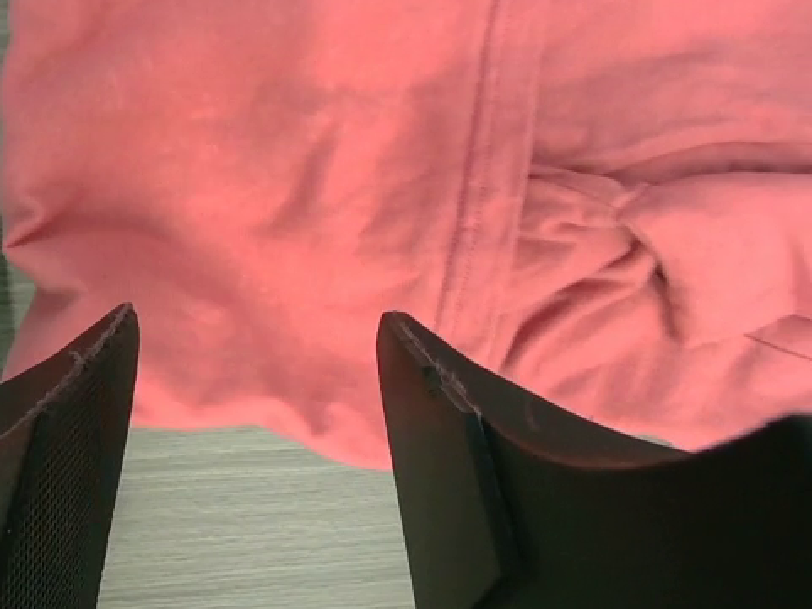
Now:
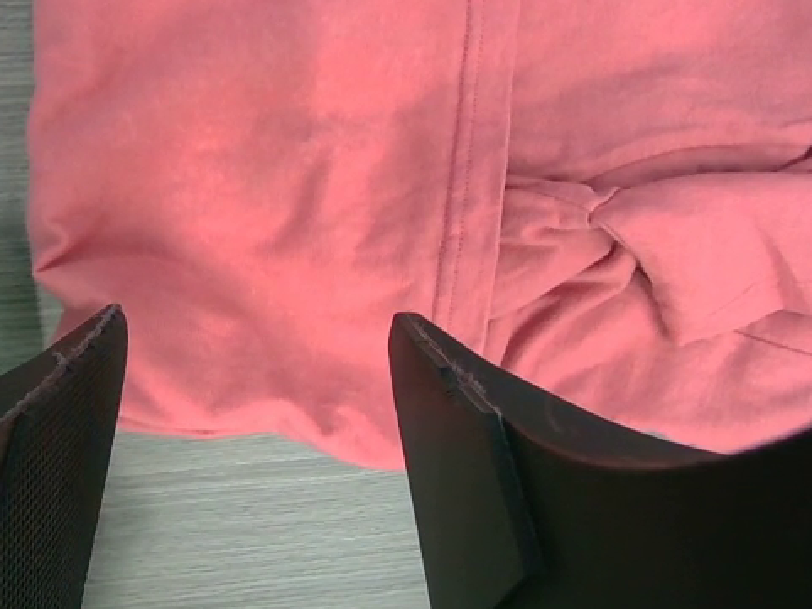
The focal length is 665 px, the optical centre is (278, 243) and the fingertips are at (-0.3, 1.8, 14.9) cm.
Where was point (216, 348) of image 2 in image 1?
[204, 339]
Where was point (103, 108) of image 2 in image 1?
[87, 67]
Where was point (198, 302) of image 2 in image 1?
[185, 288]
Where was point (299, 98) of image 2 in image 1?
[306, 67]
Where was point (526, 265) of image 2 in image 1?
[541, 261]
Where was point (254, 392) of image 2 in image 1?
[243, 387]
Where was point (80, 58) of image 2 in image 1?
[61, 8]
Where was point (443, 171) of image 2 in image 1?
[459, 155]
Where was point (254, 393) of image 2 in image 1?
[243, 389]
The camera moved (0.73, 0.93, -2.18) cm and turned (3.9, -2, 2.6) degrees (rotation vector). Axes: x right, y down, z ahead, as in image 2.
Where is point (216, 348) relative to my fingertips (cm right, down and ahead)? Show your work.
Match in image 1: (204, 339)
Lens distortion: small
With the camera's turn undone = (204, 339) rotated by (-3.9, 2, -2.6) degrees = (232, 388)
Shift in y = 388 − 348 = 40 px
Pixels from centre = 388 − 243 = 145 px
Depth = (focal length × move down − pixels from centre × move ahead) ÷ shift = (665 × 0.93 − 145 × (-2.18)) ÷ 40 = (618.45 − (-316.1)) ÷ 40 = 934.55 ÷ 40 = 23.4 cm
Right of the camera = (x − centre x) × depth ÷ focal length = (216 − 278) × 23.4 ÷ 665 = -2.2 cm
Down from the camera = (y − centre y) × depth ÷ focal length = (348 − 243) × 23.4 ÷ 665 = 3.7 cm
From the fingertips = (right, down, depth) − fingertips = (-2.2, 3.7, 23.4) − (-0.3, 1.8, 14.9) = (-1.9, 1.9, 8.5) cm
Would closing now pinch that exact spot? no
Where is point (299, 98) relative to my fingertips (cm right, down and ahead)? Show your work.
Match in image 1: (306, 67)
Lens distortion: small
With the camera's turn undone = (306, 67) rotated by (-3.9, 2, -2.6) degrees = (322, 113)
Shift in x = 322 − 299 = 23 px
Pixels from centre = 322 − 278 = 44 px
Depth = (focal length × move right − pixels from centre × move ahead) ÷ shift = (665 × 0.73 − 44 × (-2.18)) ÷ 23 = (485.45 − (-95.92)) ÷ 23 = 581.37 ÷ 23 = 25.3 cm
Right of the camera = (x − centre x) × depth ÷ focal length = (299 − 278) × 25.3 ÷ 665 = 0.8 cm
Down from the camera = (y − centre y) × depth ÷ focal length = (98 − 243) × 25.3 ÷ 665 = -5.5 cm
From the fingertips = (right, down, depth) − fingertips = (0.8, -5.5, 25.3) − (-0.3, 1.8, 14.9) = (1.1, -7.3, 10.4) cm
Would closing now pinch that exact spot? no
